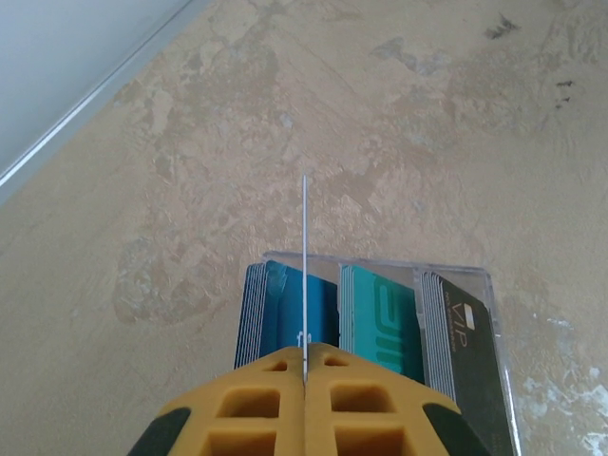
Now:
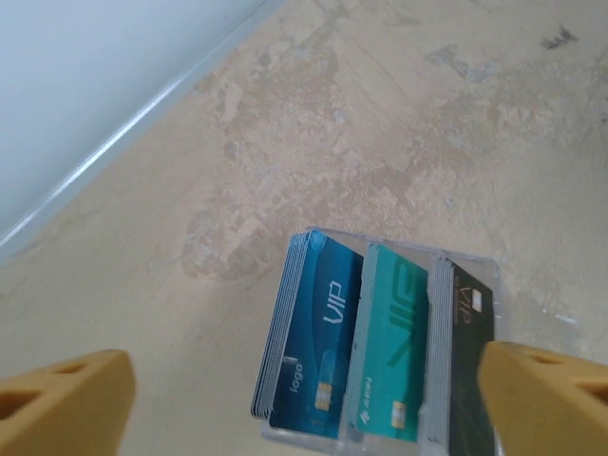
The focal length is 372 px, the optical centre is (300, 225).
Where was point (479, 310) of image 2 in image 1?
[473, 327]
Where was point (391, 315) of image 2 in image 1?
[378, 350]
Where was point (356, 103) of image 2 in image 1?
[303, 103]
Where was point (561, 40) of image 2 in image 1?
[504, 29]
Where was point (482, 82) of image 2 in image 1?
[432, 74]
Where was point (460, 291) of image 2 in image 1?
[452, 309]
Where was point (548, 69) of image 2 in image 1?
[496, 58]
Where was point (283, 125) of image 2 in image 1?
[223, 134]
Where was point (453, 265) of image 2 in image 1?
[441, 280]
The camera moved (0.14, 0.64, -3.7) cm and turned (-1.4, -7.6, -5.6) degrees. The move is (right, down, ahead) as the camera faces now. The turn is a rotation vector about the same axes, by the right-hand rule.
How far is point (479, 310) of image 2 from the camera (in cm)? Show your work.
In image 1: (473, 327)
Lens distortion: small
Corrected for the turn = (473, 327) rotated by (1.4, 7.6, 5.6) degrees = (524, 344)
Disparity in x = 524 - 479 = 45 px
Pixels from centre = 524 - 300 = 224 px
Depth = (focal length × move right - pixels from centre × move ahead) / disparity = (372 × 0.14 - 224 × (-3.7)) / 45 = (52.08 - (-828.8)) / 45 = 880.88 / 45 = 19.6 cm
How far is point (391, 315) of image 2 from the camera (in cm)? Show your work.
In image 1: (378, 350)
Lens distortion: small
Corrected for the turn = (378, 350) rotated by (1.4, 7.6, 5.6) degrees = (418, 354)
Disparity in y = 354 - 315 = 39 px
Pixels from centre = 354 - 225 = 129 px
Depth = (focal length × move down - pixels from centre × move ahead) / disparity = (372 × 0.64 - 129 × (-3.7)) / 39 = (238.08 - (-477.3)) / 39 = 715.38 / 39 = 18.3 cm
